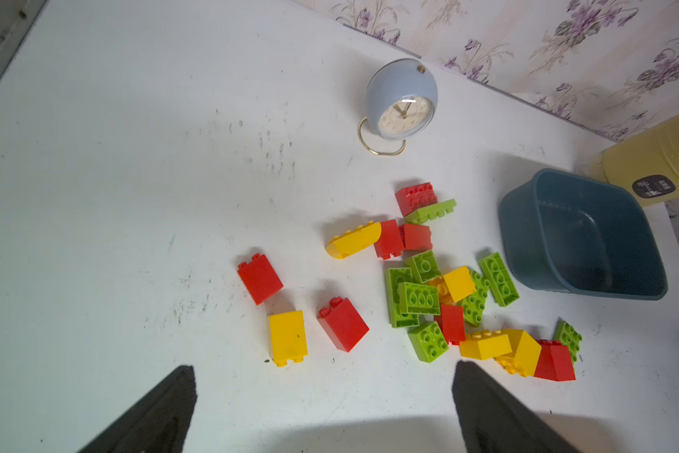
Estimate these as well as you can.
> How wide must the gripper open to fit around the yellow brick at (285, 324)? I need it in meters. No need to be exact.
0.03 m
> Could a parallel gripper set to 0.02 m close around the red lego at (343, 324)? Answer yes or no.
no
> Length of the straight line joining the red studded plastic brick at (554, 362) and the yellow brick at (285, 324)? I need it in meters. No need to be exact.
0.34 m
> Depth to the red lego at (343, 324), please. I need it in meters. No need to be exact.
0.27 m
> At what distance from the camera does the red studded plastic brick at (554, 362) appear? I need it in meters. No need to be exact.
0.33 m
